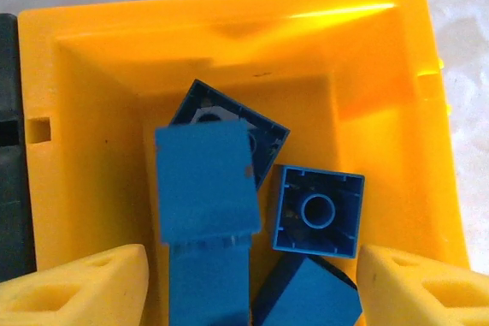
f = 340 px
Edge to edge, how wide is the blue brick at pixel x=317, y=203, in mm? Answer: 33 millimeters
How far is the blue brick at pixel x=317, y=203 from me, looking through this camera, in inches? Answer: 5.3 inches
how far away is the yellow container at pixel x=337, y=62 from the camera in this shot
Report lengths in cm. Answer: 14.9 centimeters
